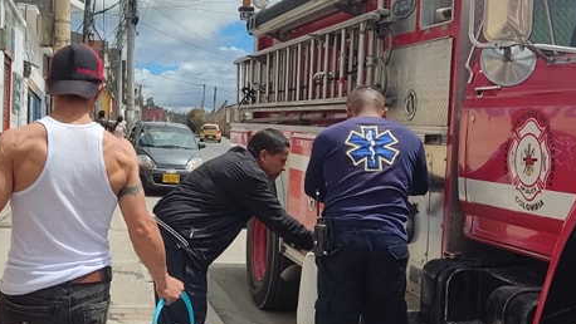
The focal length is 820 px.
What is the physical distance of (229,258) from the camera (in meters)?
10.4

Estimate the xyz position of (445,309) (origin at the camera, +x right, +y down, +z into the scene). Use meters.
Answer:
(0.75, 0.70, 3.88)

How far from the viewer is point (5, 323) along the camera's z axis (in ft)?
9.37

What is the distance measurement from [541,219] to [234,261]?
6.89m

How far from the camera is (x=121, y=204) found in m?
3.04

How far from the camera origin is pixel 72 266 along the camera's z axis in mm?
2885

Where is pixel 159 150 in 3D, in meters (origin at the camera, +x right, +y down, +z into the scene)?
(-2.85, -0.26, 18.03)

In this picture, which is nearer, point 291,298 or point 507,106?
point 507,106

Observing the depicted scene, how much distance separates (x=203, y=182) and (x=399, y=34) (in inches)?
57.2

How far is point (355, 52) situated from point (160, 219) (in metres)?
1.80

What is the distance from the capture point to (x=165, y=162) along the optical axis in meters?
17.3

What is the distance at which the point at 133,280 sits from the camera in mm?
8041

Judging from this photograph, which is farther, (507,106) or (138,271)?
(138,271)

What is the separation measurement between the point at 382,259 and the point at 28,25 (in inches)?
851

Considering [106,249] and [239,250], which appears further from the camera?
[239,250]

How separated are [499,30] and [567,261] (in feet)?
3.16

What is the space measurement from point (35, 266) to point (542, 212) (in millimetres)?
2075

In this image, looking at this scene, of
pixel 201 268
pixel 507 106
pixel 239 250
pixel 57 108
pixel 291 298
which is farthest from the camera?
pixel 239 250

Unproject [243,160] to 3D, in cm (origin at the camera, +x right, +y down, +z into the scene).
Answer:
(-25, -1, 454)

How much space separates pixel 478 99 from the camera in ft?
13.2

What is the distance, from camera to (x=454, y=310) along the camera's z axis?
3890 mm

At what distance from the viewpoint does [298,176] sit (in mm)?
6261

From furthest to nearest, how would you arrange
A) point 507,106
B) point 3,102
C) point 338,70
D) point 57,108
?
1. point 3,102
2. point 338,70
3. point 507,106
4. point 57,108
